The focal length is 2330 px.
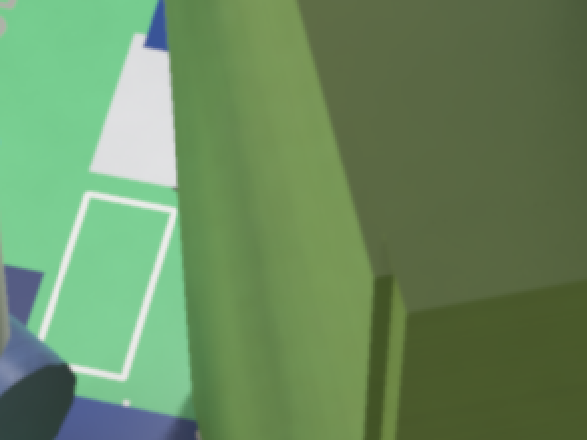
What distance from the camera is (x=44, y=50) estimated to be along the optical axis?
1.022m

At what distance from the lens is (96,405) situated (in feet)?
3.039

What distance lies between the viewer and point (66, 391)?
782mm

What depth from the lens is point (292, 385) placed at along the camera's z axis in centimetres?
54.5
